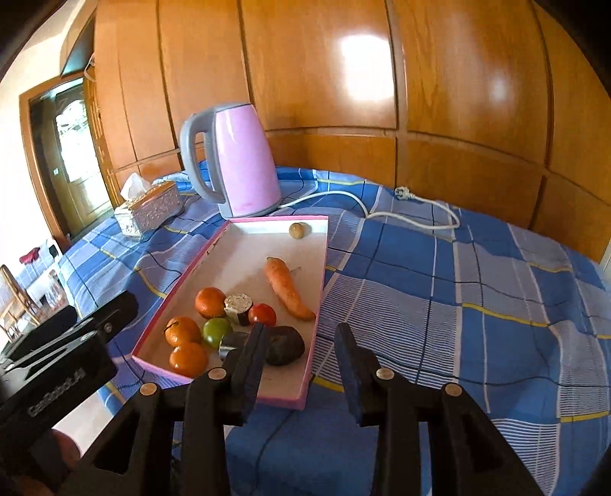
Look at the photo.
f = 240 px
The distance from the camera to the spot at <413, 184> is 49.3 cm.
The range from the camera to the spot at <161, 346> is 23.2 cm.
The distance separating the spot at <161, 346> and the spot at <214, 261> is roughly 16.4 cm.
Seen from the camera, the spot at <384, 324> lies at a depth of 24.5 cm.
Measured point to point, the spot at <384, 324> and the spot at <413, 184> are 40.2 cm apart.
In camera coordinates, the spot at <487, 346> has a depth of 19.7 cm.
From the lens, the spot at <214, 261> is about 35.7 cm away.
